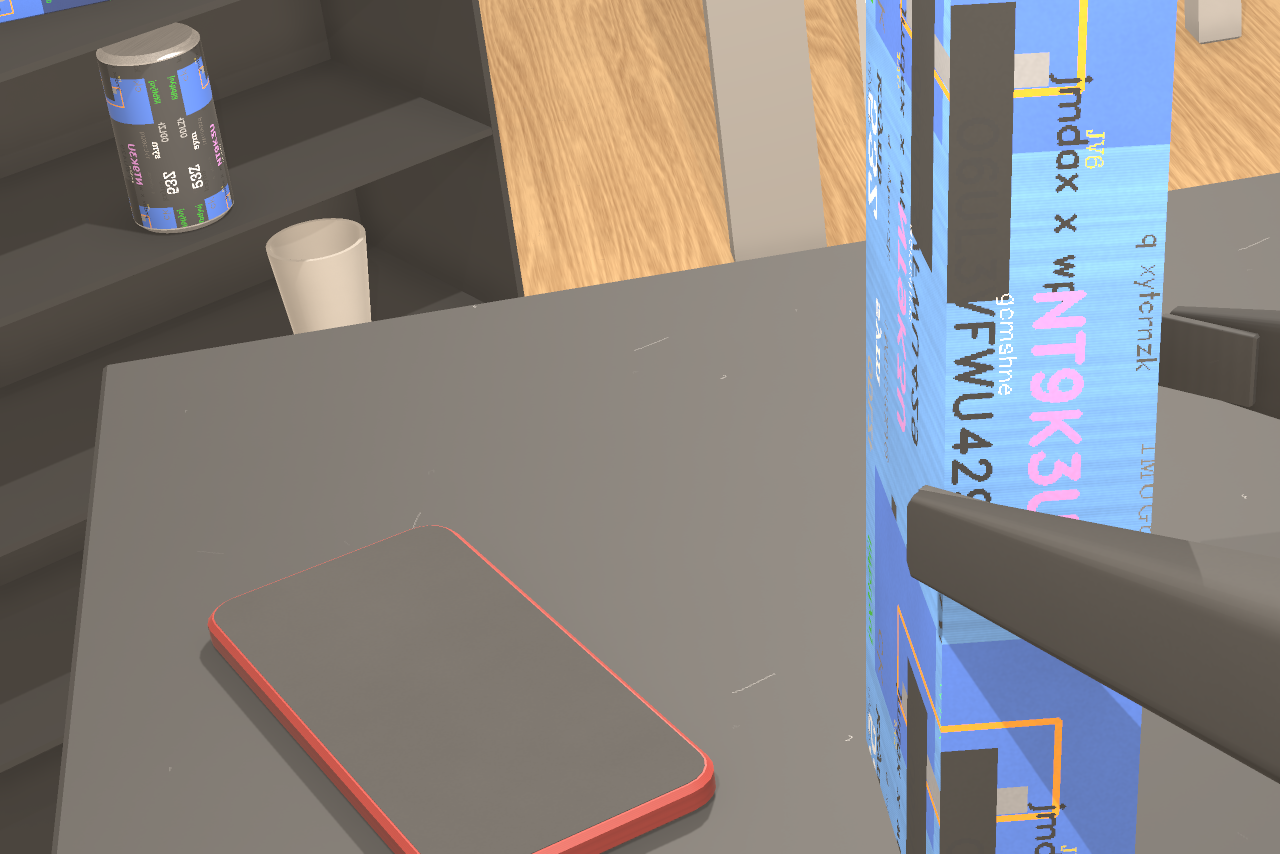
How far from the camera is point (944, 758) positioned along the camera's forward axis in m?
0.462

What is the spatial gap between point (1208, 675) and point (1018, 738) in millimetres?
69

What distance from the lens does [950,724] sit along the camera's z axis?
459 millimetres

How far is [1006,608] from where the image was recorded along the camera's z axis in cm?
42.7

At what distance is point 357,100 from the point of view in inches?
74.77

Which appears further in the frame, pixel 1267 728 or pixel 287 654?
pixel 287 654

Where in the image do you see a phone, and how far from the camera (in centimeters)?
(457,705), 67.3 centimeters

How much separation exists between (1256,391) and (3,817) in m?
1.596

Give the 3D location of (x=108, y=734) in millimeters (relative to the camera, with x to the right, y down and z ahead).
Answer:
(-138, 80, 695)

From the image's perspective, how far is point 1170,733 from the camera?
2.103ft

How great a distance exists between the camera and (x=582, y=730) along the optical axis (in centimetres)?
65.7

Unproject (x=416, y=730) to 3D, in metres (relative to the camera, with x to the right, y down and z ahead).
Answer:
(-0.055, 0.075, 0.665)

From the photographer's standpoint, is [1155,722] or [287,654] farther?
[287,654]

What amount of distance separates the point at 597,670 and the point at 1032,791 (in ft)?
0.743

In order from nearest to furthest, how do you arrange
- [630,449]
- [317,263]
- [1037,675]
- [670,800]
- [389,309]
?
[1037,675] → [670,800] → [630,449] → [317,263] → [389,309]

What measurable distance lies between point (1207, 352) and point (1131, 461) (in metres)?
0.066

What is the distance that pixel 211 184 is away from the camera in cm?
172.3

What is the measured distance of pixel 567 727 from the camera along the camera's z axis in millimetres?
659
